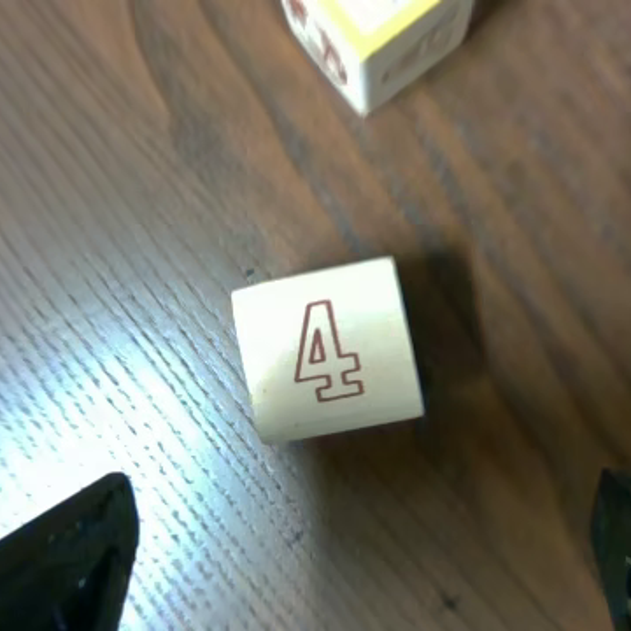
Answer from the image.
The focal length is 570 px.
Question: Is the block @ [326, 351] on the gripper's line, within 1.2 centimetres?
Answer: no

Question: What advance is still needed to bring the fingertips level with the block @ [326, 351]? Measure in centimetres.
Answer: 1.8

